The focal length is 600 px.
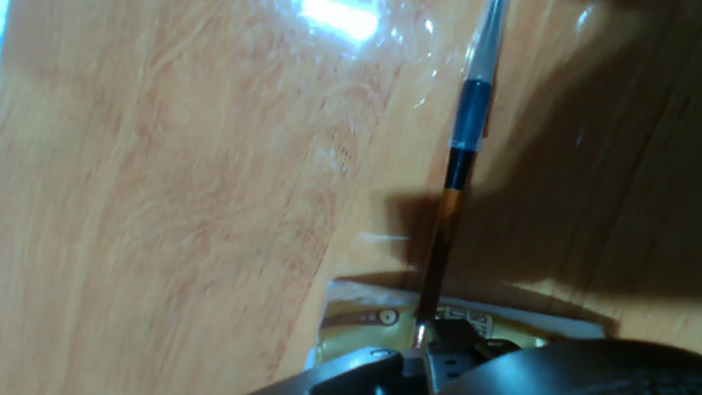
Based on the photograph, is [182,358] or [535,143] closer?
[535,143]

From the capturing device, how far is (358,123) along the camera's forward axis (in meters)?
0.251

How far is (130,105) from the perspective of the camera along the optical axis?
264 mm

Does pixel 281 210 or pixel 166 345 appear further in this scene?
pixel 166 345

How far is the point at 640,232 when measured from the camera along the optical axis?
0.818 ft

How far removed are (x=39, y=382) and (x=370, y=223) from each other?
0.674 feet

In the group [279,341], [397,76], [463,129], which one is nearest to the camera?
[463,129]

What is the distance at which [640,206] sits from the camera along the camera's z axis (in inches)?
9.68

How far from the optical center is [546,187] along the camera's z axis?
249mm

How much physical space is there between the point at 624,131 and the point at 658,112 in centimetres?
1.4

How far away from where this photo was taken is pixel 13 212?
0.291 metres

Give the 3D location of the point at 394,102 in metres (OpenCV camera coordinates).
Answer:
(0.018, -0.039, 0.246)

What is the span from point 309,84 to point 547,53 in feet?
0.310

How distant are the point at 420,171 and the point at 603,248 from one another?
8.3cm

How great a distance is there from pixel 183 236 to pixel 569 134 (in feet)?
0.578

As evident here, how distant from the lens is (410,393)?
138mm

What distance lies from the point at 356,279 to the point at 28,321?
0.574ft

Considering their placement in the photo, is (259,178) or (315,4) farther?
(259,178)

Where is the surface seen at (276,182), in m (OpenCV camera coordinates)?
(-0.033, -0.007, 0.265)

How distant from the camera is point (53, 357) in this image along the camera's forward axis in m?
0.316

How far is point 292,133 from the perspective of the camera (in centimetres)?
25.7

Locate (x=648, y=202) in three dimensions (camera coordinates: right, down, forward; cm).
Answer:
(12.0, 0.2, 24.5)

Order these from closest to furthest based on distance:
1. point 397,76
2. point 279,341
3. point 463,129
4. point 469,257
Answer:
point 463,129 → point 397,76 → point 469,257 → point 279,341
